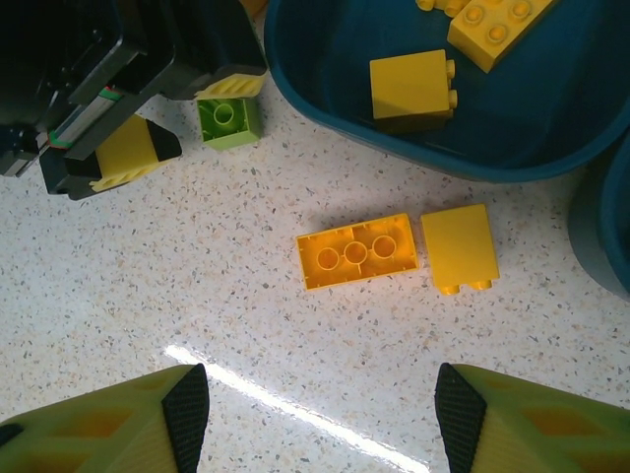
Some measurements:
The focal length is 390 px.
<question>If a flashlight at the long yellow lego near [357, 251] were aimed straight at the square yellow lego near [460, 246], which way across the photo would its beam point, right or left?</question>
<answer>Right</answer>
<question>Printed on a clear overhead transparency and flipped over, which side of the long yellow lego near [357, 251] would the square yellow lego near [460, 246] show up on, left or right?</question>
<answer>Left</answer>
